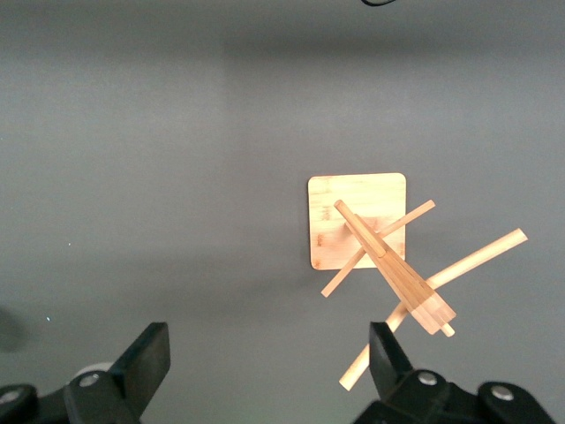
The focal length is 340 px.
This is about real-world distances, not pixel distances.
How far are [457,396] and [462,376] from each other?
0.65m

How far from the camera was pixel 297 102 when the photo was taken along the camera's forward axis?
557mm

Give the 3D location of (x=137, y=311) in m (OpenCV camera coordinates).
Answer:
(-0.269, 0.179, 0.619)

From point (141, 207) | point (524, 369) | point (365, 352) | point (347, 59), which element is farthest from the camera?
point (524, 369)

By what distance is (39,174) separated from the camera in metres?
0.58

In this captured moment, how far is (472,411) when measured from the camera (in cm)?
9.7

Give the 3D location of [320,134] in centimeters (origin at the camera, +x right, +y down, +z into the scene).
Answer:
(5.8, -13.0, 56.5)

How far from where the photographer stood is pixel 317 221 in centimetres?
57.8

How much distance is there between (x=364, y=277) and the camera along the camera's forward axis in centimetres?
60.4

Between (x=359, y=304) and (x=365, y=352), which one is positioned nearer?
(x=365, y=352)

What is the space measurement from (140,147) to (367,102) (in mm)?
384

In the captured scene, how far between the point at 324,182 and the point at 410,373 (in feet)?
1.53

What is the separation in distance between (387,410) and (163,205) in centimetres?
55.9

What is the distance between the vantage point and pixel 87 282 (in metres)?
0.61

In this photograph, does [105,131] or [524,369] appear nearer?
[105,131]

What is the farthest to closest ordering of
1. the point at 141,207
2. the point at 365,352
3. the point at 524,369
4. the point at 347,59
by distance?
the point at 524,369
the point at 141,207
the point at 347,59
the point at 365,352

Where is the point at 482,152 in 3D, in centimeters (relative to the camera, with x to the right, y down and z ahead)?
(33.0, -10.2, 56.6)

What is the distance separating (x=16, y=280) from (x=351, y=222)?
0.63 meters

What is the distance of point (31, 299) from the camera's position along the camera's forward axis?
2.029 ft

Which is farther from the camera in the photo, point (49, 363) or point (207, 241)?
point (49, 363)

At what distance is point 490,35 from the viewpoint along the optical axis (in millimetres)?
536

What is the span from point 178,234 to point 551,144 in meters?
0.65

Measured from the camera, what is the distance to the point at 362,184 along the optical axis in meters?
0.57
